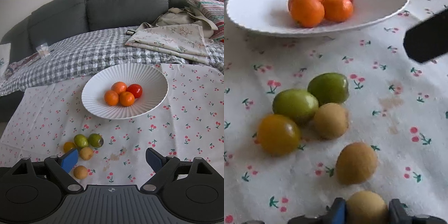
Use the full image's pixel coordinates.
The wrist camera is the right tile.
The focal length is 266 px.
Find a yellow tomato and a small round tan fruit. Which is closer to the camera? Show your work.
Yellow tomato: at (278, 134), depth ≈ 17.6 cm
Small round tan fruit: at (366, 212), depth ≈ 13.8 cm
Compare the depths: 13.8 < 17.6
Closer: small round tan fruit
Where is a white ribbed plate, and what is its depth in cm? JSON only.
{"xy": [257, 6], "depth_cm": 26.8}
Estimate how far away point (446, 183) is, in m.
0.184
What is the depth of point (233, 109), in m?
0.207
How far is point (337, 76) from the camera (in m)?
0.209
